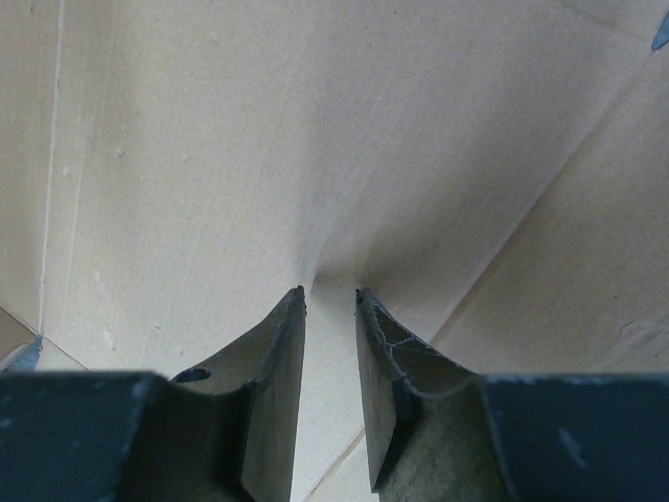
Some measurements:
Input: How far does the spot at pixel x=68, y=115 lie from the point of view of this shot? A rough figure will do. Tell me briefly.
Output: From where the picture was taken, the spot at pixel x=68, y=115 is about 17 cm away.
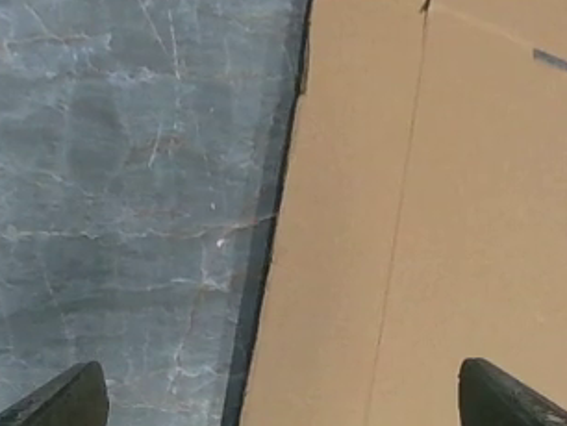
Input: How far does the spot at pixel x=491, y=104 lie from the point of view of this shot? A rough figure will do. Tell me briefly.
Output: From where the picture was taken, the spot at pixel x=491, y=104 is about 34 cm away.
